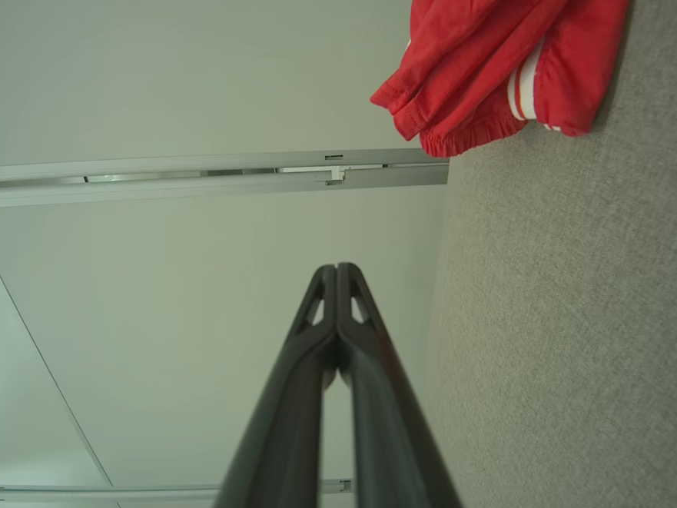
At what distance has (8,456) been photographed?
92.7 centimetres

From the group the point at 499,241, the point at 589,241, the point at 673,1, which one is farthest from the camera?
the point at 499,241

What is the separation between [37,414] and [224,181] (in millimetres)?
759

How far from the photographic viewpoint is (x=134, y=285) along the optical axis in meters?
0.76

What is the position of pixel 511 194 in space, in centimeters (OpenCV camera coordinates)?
(11.9, -4.1, 26.2)

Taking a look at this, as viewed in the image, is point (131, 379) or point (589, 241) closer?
point (589, 241)

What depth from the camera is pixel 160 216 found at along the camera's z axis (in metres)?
0.71

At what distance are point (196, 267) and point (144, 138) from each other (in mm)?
263

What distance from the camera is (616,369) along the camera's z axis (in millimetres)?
178

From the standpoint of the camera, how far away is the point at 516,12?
175mm

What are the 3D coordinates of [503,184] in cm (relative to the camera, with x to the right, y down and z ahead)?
(11.9, -5.0, 27.3)

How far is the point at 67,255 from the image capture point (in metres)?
0.72

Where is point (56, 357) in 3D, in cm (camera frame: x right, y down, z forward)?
(-63.3, 23.4, 81.7)

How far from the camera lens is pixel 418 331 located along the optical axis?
2.834 ft

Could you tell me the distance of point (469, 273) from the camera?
1.122ft

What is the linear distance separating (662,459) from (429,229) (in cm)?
63.1

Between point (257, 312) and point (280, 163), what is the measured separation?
322mm

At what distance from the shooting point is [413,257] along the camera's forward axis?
78.8cm

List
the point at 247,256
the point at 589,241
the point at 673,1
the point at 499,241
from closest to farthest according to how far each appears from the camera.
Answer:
the point at 673,1
the point at 589,241
the point at 499,241
the point at 247,256

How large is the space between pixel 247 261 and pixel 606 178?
662 millimetres

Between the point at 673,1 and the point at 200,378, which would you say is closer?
the point at 673,1

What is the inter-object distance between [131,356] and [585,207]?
90.1cm

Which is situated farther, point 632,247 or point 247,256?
point 247,256
